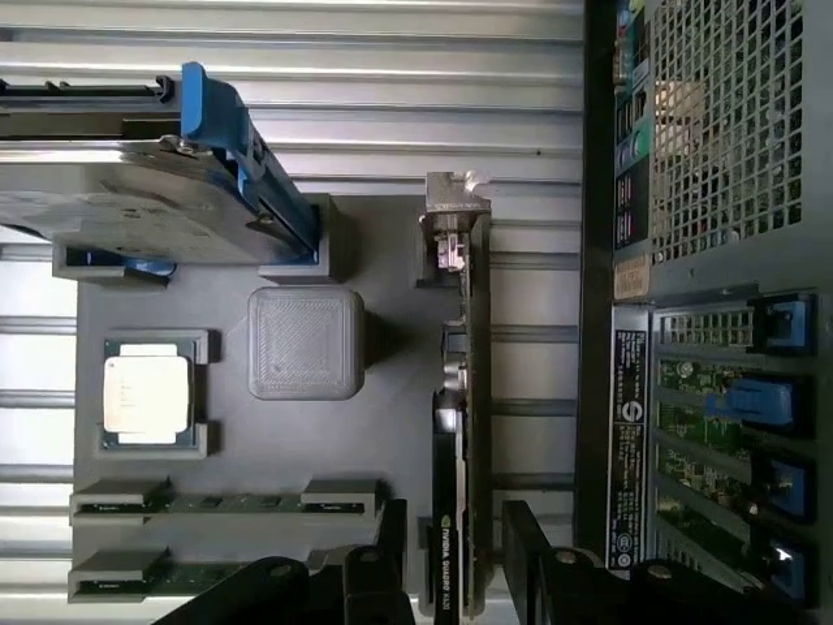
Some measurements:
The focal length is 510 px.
Euclidean distance the grey fixture at [326, 455] to the grey block at [306, 341] - 15.2 cm
the grey block at [306, 341] span across - 2.8 cm
the silver hard drive at [117, 197] → the gpu at [460, 392] length - 13.0 cm
